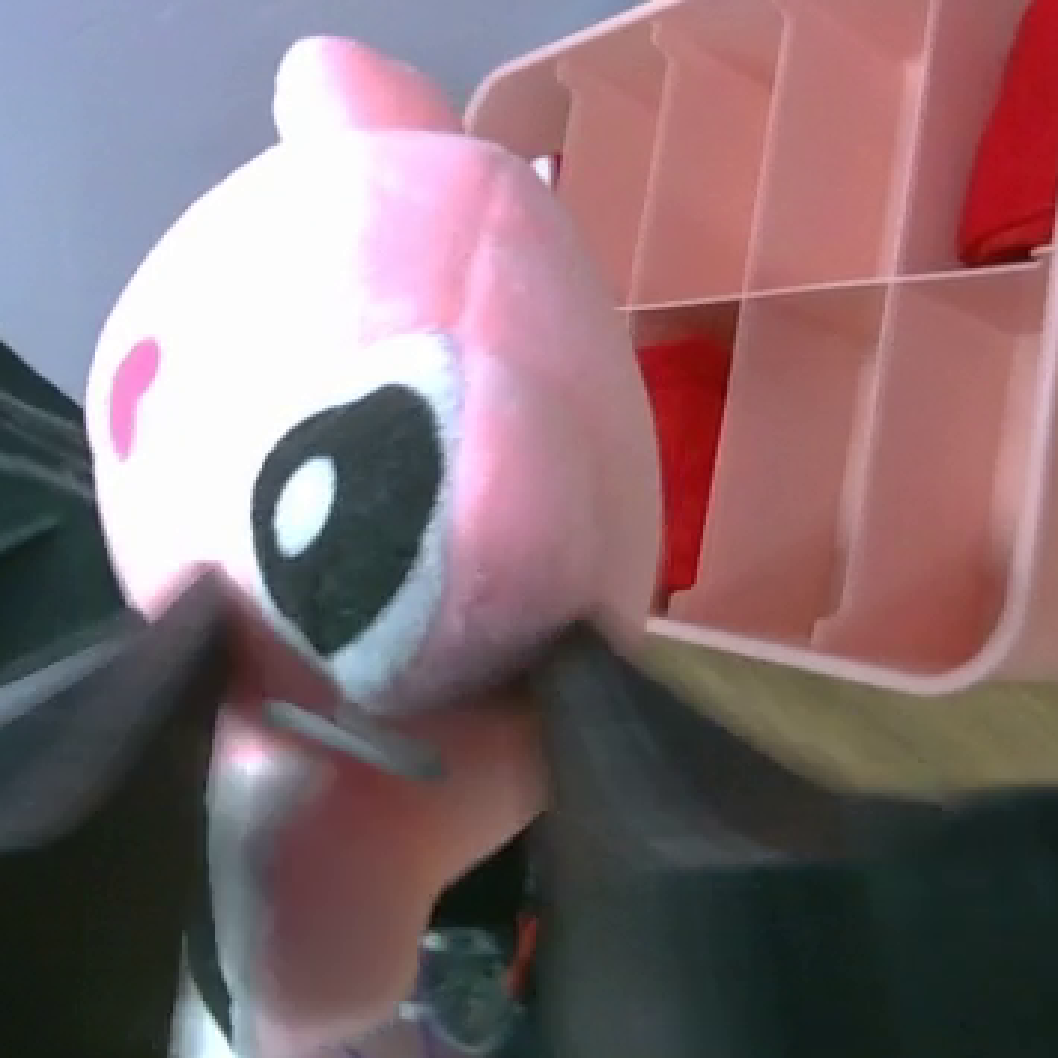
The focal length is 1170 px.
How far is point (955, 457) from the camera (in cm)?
35.8
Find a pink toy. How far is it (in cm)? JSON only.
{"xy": [368, 406], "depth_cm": 12.2}
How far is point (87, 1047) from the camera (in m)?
0.075
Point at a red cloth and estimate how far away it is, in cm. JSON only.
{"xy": [1008, 207], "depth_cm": 33.2}
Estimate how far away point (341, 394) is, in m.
0.125
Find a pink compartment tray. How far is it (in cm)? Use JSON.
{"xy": [943, 460], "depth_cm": 35.5}
